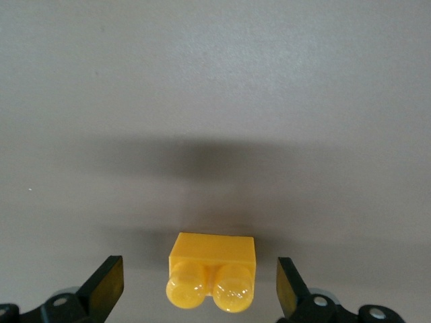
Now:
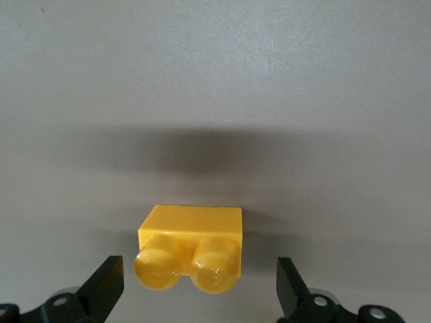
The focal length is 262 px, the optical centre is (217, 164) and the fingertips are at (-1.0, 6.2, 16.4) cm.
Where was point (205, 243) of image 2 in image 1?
[224, 270]
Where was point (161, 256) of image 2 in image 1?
[189, 280]
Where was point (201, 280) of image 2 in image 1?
[223, 302]
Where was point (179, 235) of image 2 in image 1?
[203, 262]
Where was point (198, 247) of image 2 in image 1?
[219, 273]
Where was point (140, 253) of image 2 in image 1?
[171, 277]
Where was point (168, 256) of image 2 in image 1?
[194, 280]
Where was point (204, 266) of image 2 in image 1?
[225, 290]
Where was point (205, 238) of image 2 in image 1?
[225, 265]
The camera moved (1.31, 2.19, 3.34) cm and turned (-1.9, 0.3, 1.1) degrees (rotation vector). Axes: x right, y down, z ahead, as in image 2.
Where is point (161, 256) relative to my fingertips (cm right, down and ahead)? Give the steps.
Same point in image 1: (189, 280)
Lens distortion: small
Without the rotation = (189, 280) rotated by (1.9, -0.3, -1.1) degrees = (190, 270)
Parallax in x = 190 − 161 = 29 px
Pixels from centre = 190 − 217 = -27 px
Depth = (focal length × move right − pixels from centre × move ahead) ÷ parallax = (262 × 1.31 − (-27) × 3.34) ÷ 29 = (343.22 − (-90.18)) ÷ 29 = 433.4 ÷ 29 = 14.9 cm
Right of the camera = (x − centre x) × depth ÷ focal length = (161 − 217) × 14.9 ÷ 262 = -3.2 cm
Down from the camera = (y − centre y) × depth ÷ focal length = (256 − 164) × 14.9 ÷ 262 = 5.2 cm
From the fingertips = (right, down, depth) − fingertips = (-3.2, 5.2, 14.9) − (-1.0, 6.2, 16.4) = (-2.2, -1.0, -1.5) cm
Between the fingers? maybe
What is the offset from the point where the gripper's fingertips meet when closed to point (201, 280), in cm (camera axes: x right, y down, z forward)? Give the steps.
Same point in image 1: (223, 302)
Lens distortion: small
Without the rotation = (223, 302) rotated by (1.9, -0.3, -1.1) degrees = (224, 291)
Parallax in x = 224 − 201 = 23 px
Pixels from centre = 224 − 217 = 7 px
Depth = (focal length × move right − pixels from centre × move ahead) ÷ parallax = (262 × 1.31 − 7 × 3.34) ÷ 23 = (343.22 − 23.38) ÷ 23 = 319.84 ÷ 23 = 13.9 cm
Right of the camera = (x − centre x) × depth ÷ focal length = (201 − 217) × 13.9 ÷ 262 = -0.8 cm
Down from the camera = (y − centre y) × depth ÷ focal length = (280 − 164) × 13.9 ÷ 262 = 6.2 cm
From the fingertips = (right, down, depth) − fingertips = (-0.8, 6.2, 13.9) − (-1.0, 6.2, 16.4) = (0.2, 0.0, -2.5) cm
Between the fingers? maybe
